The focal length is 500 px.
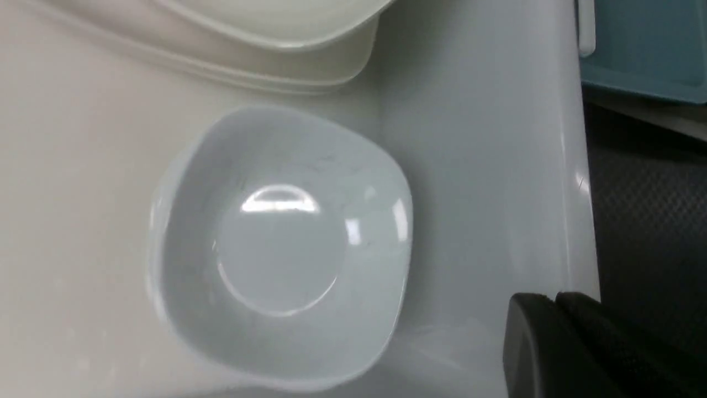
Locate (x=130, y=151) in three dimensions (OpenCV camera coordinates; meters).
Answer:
(-0.128, -0.030, 0.285)

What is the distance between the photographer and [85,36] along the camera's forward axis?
0.282m

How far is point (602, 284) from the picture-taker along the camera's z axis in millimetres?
443

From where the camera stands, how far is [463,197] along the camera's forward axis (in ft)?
0.961

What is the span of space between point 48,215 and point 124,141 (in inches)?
2.18

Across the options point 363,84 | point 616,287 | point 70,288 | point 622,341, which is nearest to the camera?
point 622,341

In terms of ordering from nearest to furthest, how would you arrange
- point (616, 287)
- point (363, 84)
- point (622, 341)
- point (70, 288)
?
point (622, 341), point (70, 288), point (363, 84), point (616, 287)

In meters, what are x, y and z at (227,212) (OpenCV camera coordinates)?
(-0.066, 0.004, 0.255)

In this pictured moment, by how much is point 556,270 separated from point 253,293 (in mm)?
149

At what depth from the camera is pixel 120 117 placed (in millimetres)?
285

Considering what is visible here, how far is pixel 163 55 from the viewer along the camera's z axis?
0.288m

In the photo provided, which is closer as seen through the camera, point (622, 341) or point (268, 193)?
point (622, 341)

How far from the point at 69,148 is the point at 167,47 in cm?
7.7

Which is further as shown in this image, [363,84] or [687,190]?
[687,190]

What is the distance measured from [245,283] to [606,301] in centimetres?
33.8

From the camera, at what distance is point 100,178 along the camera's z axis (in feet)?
0.907

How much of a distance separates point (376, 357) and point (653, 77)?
1.175 feet

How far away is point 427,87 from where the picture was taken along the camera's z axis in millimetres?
317

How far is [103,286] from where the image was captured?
27.1 centimetres

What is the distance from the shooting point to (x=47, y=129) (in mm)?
268

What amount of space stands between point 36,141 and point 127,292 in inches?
3.67

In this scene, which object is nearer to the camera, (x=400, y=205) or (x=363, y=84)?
(x=400, y=205)

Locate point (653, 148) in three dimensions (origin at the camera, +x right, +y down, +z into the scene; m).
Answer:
(0.300, -0.057, 0.507)
